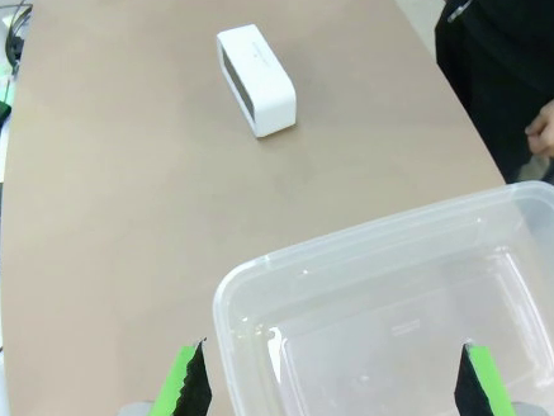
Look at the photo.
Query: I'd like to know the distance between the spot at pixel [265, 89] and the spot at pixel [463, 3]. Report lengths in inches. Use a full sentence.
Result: Going straight from the spot at pixel [265, 89] to the spot at pixel [463, 3] covers 16.2 inches.
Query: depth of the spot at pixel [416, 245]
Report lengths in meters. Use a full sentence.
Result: In this image, the depth of the spot at pixel [416, 245] is roughly 0.400 meters.
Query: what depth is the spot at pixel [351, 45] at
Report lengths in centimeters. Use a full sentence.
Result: The camera sees the spot at pixel [351, 45] at a depth of 59.9 centimeters.
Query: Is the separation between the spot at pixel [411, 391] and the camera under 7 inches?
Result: Nope.
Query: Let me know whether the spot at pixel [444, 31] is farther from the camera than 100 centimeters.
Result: Nope.
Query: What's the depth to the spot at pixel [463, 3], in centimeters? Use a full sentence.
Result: The estimated depth of the spot at pixel [463, 3] from the camera is 65.3 centimeters.
